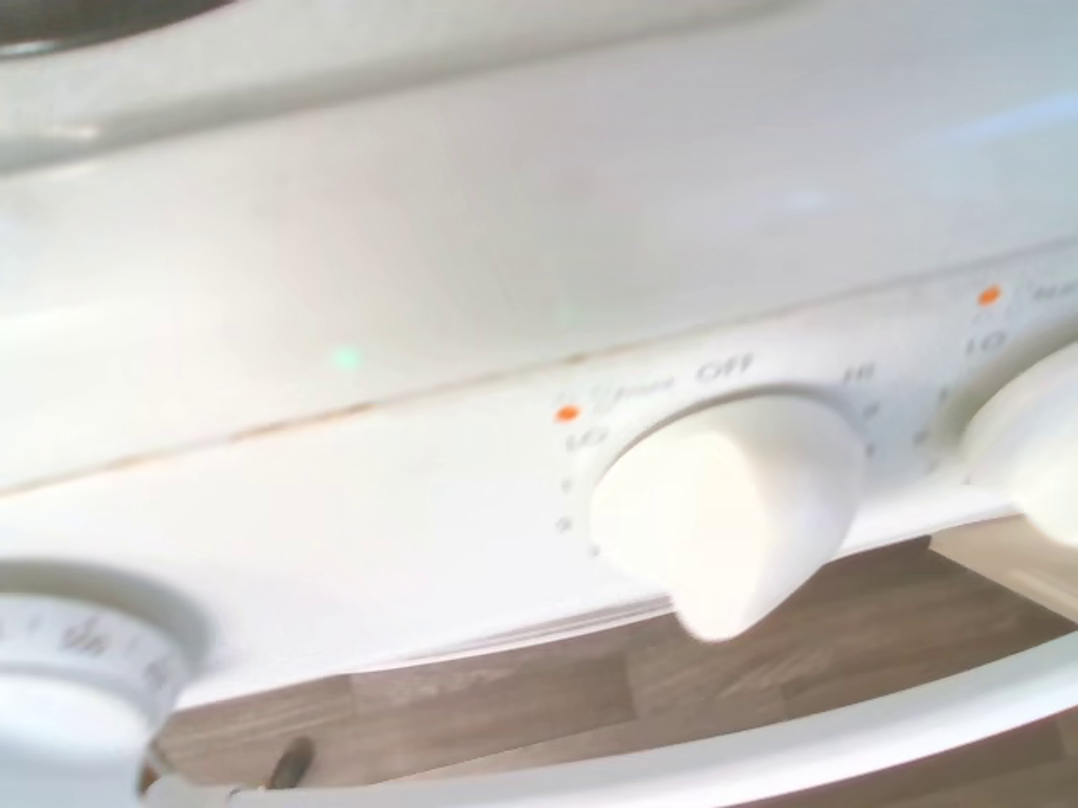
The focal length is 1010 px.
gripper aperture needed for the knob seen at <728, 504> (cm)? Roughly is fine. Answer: 5 cm
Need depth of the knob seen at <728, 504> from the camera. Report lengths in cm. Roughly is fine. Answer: 16 cm
